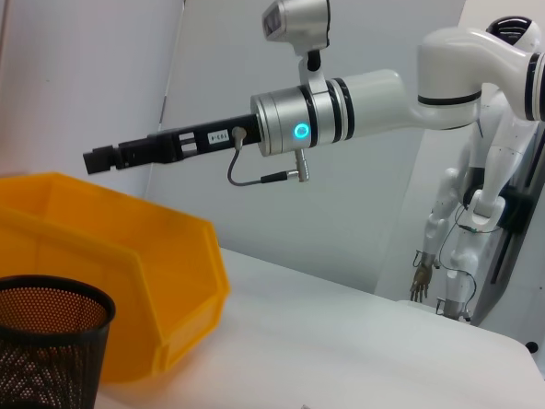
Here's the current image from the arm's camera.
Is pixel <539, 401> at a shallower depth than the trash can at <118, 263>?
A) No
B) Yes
A)

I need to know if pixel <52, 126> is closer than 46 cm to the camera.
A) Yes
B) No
B)

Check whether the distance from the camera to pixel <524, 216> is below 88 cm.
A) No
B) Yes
A)

